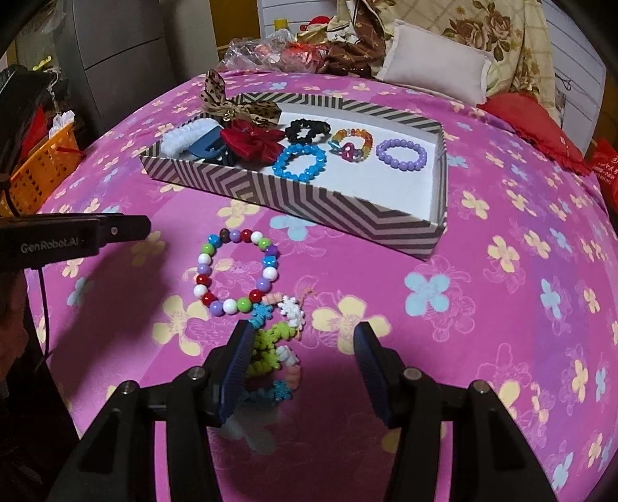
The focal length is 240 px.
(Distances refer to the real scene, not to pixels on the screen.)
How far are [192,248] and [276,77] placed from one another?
2.247 ft

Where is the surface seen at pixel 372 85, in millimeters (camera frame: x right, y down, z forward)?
(154, -401, 471)

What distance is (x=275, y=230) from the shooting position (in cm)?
18.9

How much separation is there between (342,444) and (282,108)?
424mm

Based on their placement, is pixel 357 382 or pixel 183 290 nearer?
pixel 357 382

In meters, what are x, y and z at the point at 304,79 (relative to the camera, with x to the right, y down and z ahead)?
(-0.008, -0.479, 0.554)

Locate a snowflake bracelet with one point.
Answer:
(276, 349)

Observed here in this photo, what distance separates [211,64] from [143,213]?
5.253 ft

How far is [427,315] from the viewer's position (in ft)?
0.459

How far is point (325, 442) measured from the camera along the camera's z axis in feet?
0.316

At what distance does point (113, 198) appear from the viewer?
24.5 centimetres

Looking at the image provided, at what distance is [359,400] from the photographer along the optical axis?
0.110 metres

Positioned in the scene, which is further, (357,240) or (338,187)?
(338,187)

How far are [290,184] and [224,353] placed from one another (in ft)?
0.403

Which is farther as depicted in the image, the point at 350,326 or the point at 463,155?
the point at 463,155

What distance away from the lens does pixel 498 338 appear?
12.3 centimetres

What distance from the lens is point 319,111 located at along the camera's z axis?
0.330 metres

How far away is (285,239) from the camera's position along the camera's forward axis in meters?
0.182
